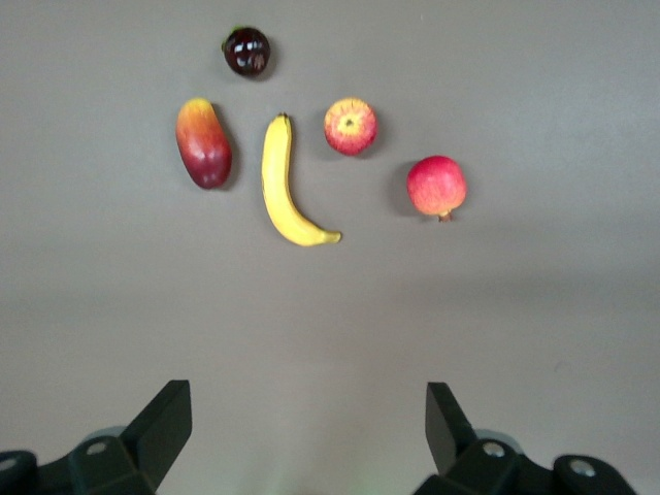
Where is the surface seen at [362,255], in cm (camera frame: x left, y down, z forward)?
(-4.3, 0.5, 59.3)

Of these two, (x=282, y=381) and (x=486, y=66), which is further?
(x=282, y=381)

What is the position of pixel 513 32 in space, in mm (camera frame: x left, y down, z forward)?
(-238, -291, 525)

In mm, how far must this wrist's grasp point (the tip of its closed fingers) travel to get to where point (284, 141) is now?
432

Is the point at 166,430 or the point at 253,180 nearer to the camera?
the point at 166,430

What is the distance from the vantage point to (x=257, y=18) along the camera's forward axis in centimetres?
54.3

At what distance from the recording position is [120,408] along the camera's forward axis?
667 millimetres

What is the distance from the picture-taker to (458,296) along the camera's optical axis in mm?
594

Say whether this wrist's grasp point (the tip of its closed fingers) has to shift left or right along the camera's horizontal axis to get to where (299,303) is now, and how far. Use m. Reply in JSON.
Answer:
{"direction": "left", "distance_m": 0.041}

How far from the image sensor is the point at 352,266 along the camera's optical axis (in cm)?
59.7

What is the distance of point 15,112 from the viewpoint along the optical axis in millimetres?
587

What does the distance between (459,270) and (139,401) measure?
1.837 ft

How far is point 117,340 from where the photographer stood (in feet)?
2.116

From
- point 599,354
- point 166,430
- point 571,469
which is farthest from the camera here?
point 599,354

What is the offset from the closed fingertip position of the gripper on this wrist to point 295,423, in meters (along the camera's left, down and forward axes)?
(0.051, 0.218, 0.486)

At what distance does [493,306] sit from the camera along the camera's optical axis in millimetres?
592

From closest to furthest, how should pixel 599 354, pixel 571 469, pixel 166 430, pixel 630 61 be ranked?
pixel 571 469
pixel 166 430
pixel 630 61
pixel 599 354

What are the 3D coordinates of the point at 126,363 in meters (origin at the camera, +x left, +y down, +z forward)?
(0.339, 0.183, 0.651)

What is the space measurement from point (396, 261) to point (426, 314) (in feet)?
0.305

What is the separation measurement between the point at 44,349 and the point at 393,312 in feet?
1.886

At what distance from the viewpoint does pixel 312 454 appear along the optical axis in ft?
2.160

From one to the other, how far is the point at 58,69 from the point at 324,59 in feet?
1.265

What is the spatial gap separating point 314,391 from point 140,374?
0.287 m

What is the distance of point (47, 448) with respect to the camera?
27.12 inches

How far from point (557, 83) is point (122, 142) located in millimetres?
619

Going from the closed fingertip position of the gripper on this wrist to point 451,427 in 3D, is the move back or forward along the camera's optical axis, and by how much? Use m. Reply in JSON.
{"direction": "back", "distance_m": 0.047}

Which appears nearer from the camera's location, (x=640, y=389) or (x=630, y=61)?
(x=630, y=61)
